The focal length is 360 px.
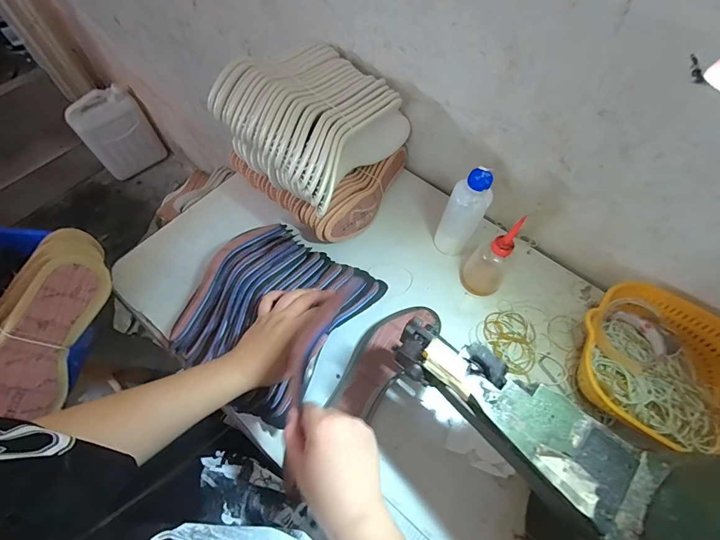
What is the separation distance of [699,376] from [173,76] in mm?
1384

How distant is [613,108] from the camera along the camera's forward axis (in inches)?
16.32

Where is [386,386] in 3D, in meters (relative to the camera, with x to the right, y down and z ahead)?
(0.036, 0.161, 0.495)

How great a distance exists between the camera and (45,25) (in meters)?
1.237

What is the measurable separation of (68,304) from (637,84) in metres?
0.737

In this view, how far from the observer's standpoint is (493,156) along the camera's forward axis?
21.85 inches

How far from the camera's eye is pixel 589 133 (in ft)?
1.472

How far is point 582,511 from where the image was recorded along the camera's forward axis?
0.975 ft

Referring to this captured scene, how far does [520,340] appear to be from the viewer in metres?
0.547

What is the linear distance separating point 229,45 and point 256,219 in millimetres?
411

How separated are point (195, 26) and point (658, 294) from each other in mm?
1035

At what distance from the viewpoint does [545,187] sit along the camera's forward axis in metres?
0.539

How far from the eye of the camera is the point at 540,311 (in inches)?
22.57

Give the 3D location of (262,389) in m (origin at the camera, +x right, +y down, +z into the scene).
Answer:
(-0.130, 0.159, 0.476)

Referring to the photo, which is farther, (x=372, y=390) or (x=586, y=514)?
(x=372, y=390)

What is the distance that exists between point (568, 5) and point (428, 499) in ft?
1.922

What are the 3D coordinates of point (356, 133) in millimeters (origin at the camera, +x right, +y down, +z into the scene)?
(-5, -199, 524)

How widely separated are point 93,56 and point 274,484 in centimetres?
166.5

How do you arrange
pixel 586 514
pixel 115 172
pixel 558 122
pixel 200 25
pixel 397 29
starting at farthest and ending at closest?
pixel 115 172 → pixel 200 25 → pixel 397 29 → pixel 558 122 → pixel 586 514

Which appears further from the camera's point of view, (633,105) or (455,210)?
(455,210)

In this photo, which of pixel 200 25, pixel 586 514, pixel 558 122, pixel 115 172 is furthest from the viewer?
pixel 115 172

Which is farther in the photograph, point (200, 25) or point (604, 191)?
point (200, 25)

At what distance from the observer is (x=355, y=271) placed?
1.875 feet
